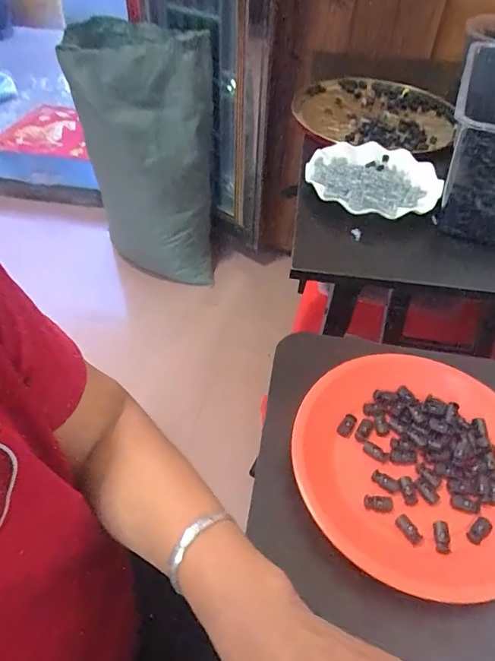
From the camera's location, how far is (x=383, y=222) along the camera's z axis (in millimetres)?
596

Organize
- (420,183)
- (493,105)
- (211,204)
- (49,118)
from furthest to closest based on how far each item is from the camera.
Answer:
(49,118), (211,204), (493,105), (420,183)

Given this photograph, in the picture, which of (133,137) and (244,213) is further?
(244,213)

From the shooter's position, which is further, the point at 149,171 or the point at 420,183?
the point at 149,171

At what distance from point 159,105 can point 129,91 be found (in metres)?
0.08

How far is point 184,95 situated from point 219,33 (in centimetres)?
17.7

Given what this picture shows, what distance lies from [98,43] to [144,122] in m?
0.21

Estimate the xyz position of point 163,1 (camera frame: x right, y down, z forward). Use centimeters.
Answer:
(-22.1, -86.4, 119.9)

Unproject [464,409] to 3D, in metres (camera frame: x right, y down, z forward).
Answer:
(0.190, 0.069, 0.400)

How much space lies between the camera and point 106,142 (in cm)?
126.8

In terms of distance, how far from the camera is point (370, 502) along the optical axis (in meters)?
0.35

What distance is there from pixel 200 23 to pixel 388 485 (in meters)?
1.26

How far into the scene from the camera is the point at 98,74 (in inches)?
45.70

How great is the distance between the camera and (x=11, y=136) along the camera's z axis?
88.15 inches

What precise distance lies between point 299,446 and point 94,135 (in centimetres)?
119.8

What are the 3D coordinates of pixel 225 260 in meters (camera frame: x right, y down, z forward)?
(-0.084, -0.259, 1.700)

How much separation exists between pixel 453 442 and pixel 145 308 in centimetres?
157.6

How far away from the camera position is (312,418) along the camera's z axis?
0.38m

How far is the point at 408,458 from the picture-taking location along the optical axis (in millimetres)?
374

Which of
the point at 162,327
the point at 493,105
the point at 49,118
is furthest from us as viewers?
the point at 49,118

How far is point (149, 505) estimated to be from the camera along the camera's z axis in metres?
0.31

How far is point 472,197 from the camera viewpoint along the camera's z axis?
22.12 inches

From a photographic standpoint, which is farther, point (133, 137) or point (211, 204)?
point (211, 204)
